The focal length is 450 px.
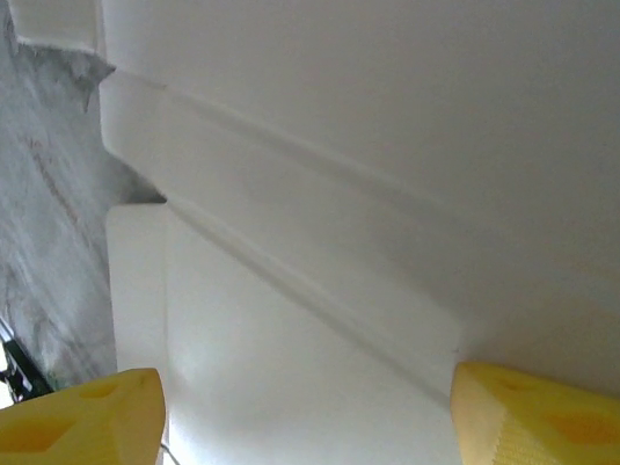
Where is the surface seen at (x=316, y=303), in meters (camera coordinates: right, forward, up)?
(0.002, 0.126, -0.019)

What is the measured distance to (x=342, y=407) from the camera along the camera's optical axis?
13.0 centimetres

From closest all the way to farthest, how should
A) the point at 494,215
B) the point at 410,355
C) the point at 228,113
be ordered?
the point at 494,215 < the point at 410,355 < the point at 228,113

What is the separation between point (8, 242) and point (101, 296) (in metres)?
0.174

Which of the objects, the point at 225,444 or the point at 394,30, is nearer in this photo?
the point at 394,30

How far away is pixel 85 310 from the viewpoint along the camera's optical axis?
26.7 cm

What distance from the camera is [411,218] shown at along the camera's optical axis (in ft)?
0.322

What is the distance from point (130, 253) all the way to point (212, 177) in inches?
3.07

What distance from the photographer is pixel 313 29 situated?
102 millimetres

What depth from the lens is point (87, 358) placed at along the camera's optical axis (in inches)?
11.35

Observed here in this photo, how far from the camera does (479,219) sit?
8.8 cm

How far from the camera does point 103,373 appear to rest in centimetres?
27.2

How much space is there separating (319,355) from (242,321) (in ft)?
0.112

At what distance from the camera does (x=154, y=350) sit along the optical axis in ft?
0.688

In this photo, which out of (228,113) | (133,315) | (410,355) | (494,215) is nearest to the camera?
(494,215)

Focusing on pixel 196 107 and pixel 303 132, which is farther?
pixel 196 107

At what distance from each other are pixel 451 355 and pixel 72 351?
287 millimetres

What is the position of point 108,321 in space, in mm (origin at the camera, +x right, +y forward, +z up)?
(-109, 244, -48)

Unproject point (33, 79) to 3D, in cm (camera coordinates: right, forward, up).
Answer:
(-14.4, 22.9, 8.0)

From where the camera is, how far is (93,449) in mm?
67

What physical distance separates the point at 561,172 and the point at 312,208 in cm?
5.9

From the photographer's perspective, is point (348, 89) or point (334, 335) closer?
point (348, 89)
